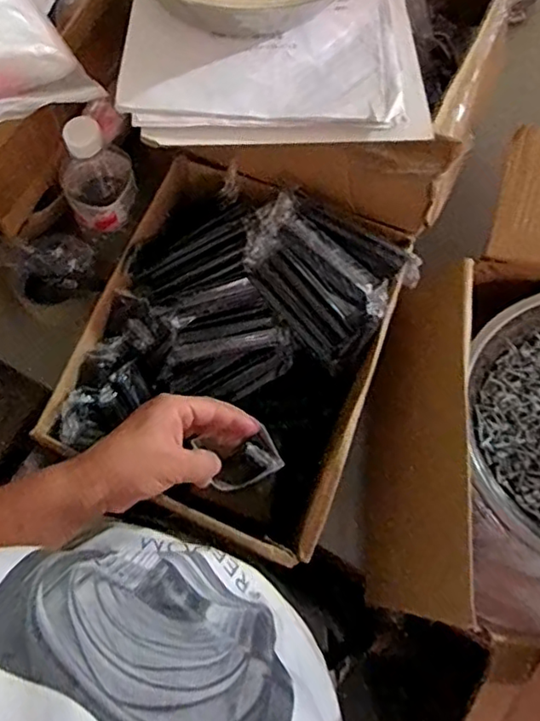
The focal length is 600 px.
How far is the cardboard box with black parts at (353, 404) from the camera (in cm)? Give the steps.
Opposite edges: (377, 219), (218, 539)
Real size ≈ 34.4 cm
Apparent size = √((377 − 218)² + (539 − 219)²) = 357 px
Depth = focal length × real size / apparent size = 600 × 34.4 / 357 = 57.8 cm
